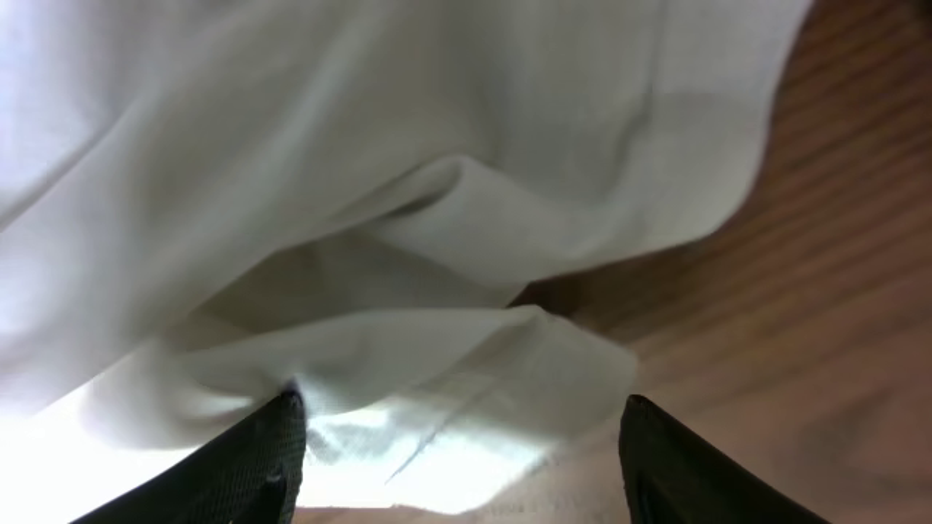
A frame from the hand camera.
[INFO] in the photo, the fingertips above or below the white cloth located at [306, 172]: below
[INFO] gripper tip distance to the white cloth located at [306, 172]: 0.058 metres
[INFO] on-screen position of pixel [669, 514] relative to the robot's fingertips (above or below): below
